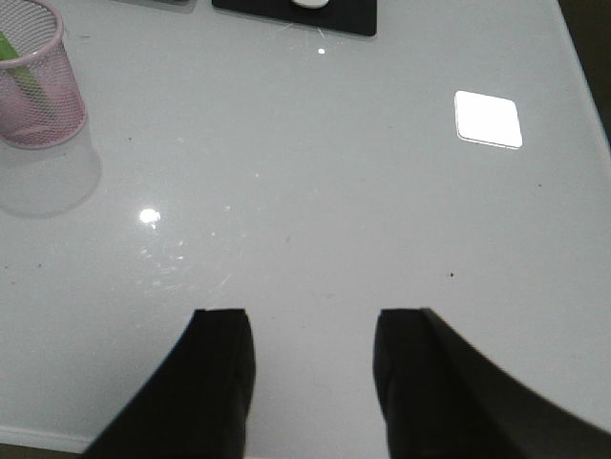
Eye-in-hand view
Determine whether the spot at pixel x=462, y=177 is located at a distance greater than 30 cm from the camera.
Yes.

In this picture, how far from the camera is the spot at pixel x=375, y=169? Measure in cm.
It's roughly 47.8 cm from the lens.

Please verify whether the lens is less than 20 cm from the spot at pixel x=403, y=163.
No.

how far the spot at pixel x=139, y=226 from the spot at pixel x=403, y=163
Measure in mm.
They're about 266 mm apart.

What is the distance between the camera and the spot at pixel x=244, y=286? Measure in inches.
The depth is 15.3 in.

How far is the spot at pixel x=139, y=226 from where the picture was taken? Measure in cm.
It's 40.6 cm away.

